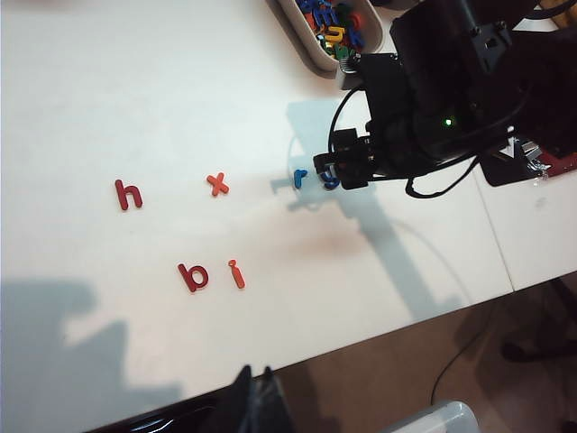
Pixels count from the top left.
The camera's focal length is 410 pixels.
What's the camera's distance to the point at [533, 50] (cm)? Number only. 23.2
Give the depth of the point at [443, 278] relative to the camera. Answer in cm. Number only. 55.7
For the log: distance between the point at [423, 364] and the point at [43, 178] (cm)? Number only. 133.2
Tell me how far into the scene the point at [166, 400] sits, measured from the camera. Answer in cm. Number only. 38.6
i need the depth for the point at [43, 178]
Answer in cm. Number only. 39.7
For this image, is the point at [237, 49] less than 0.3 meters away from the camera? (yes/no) no
